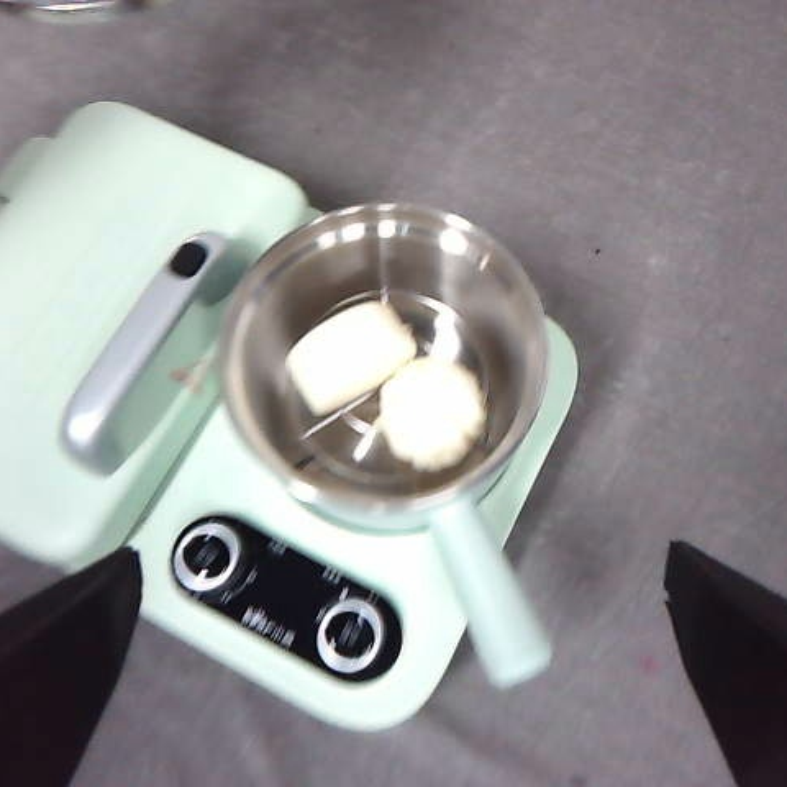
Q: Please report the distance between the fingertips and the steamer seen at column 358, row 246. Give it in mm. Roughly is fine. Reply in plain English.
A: Straight-line range from the fingertips to the steamer seen at column 358, row 246: 272 millimetres.
